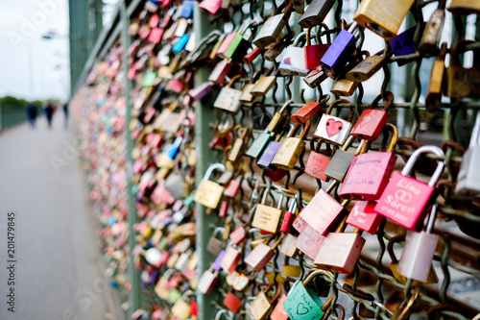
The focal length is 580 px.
How much is the width of the padlock @ x=409, y=192? Use cm. Just the number.
=> 3.4
Tell me how wide the padlock shackle @ x=416, y=157 is. Use cm. Just the number.
=> 3.1
what's the real distance the lock with red heart sticker @ x=334, y=125 to the padlock shackle @ x=416, y=157
Use cm. Just the number.
=> 10.1
Compute the depth of the lock with red heart sticker in camera coordinates. Use cm. Just the number.
=> 54.1
How long would the padlock @ x=409, y=192 be if I held it up to a ruler? Use cm. Just the number.
=> 6.5
How long is the silver padlock @ x=420, y=251 please? Use cm. Just the number.
=> 6.0
